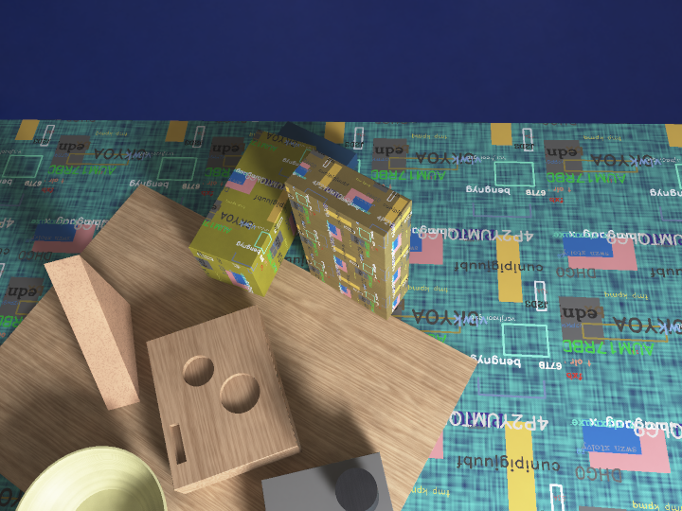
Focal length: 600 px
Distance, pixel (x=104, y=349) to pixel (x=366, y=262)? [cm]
approximately 34.0 centimeters

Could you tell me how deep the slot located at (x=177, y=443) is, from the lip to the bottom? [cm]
approximately 0.9 centimeters

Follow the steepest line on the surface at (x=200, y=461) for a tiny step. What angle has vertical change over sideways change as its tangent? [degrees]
approximately 0°

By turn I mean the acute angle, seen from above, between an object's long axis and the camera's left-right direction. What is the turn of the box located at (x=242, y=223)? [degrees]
approximately 67°

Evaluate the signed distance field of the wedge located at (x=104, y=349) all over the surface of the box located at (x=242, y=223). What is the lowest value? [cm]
approximately 11.1 centimeters

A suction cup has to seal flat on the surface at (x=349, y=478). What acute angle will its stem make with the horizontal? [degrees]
approximately 90°

